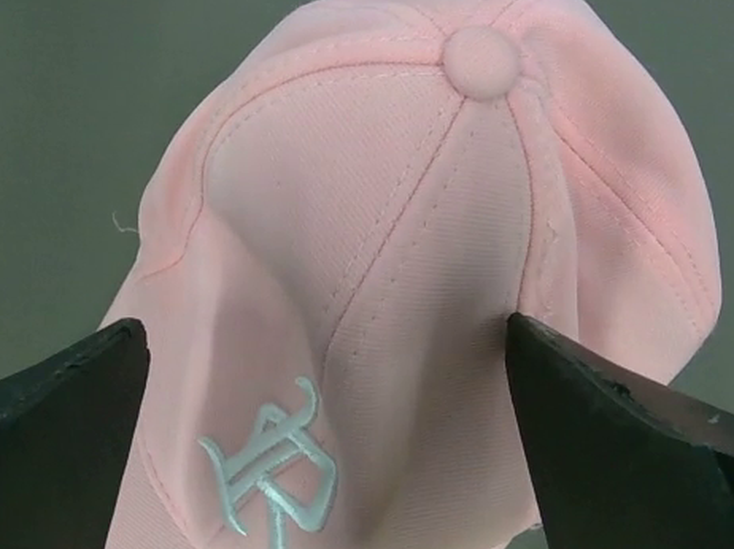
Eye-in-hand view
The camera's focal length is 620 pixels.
Imagine looking back at the camera from the far side of the scene. Would the pink cap @ [436, 157] be on your left or right compared to the white logo @ [282, 438]?
=> left
With x counting up from the image's left edge, would assigning the pink cap @ [436, 157]'s x to the white logo @ [282, 438] by mistake give an x that is too small or too large?
=> too large
